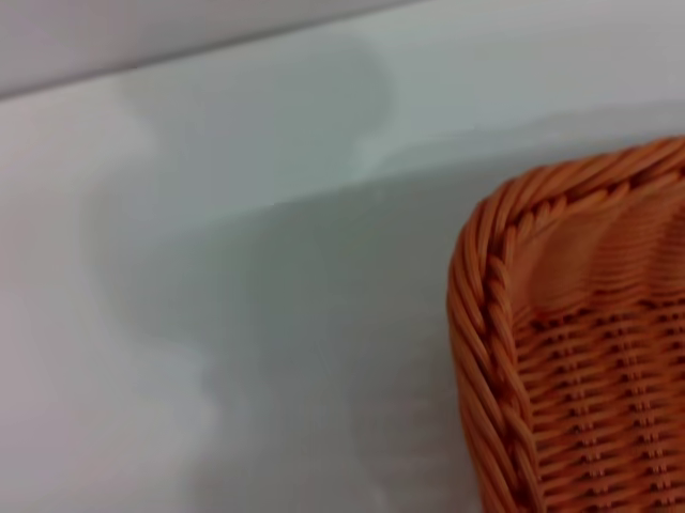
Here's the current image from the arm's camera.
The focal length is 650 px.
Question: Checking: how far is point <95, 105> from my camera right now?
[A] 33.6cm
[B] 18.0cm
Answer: A

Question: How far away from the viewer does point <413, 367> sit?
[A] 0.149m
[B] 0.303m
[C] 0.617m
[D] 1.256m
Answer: B

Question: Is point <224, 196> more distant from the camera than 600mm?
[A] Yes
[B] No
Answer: B

